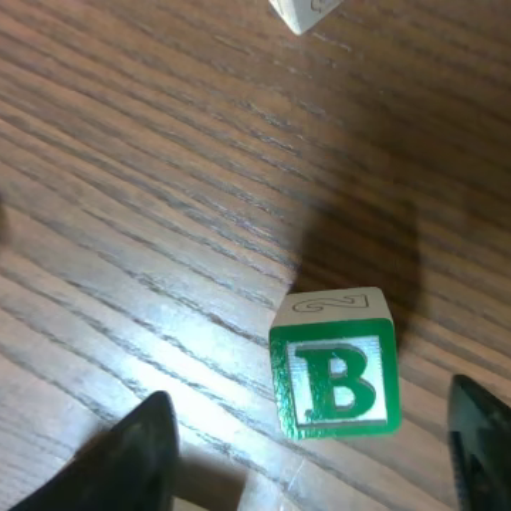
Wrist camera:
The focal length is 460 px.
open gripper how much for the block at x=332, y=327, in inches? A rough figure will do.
Best guess: 1 in.
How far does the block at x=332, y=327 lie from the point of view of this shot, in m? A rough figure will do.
I'd estimate 0.11 m.
